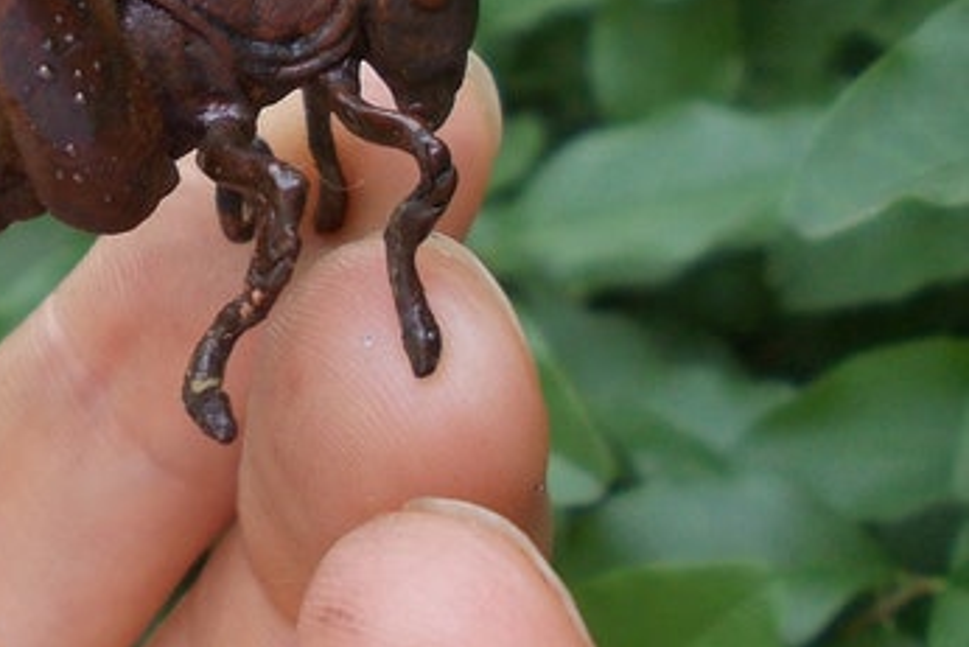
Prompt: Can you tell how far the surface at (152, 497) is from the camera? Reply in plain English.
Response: 31.7 cm, roughly.

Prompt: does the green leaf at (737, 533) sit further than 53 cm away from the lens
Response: No.

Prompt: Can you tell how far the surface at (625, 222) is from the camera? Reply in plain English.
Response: Maybe 30.8 cm.

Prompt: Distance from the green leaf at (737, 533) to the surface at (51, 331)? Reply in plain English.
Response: ~8.5 cm

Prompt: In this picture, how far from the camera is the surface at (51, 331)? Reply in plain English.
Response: Somewhere near 31.7 cm.

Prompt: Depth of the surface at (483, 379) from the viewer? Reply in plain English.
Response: Around 26.7 cm.

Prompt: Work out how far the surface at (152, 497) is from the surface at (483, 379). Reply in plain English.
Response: Around 6.4 cm, point to point.

